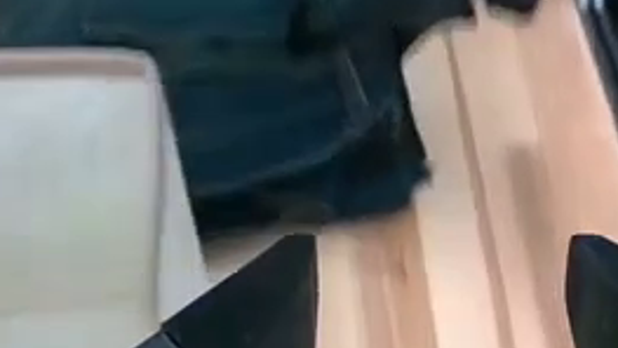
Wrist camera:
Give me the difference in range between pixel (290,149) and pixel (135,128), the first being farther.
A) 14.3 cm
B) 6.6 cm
A)

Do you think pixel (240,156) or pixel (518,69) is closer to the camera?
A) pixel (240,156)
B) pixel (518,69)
A)

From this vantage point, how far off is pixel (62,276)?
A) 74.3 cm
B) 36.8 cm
B)

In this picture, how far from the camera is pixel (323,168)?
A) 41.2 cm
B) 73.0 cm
A)

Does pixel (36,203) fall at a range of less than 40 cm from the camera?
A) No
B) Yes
B)

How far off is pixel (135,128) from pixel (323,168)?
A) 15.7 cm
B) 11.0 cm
A)

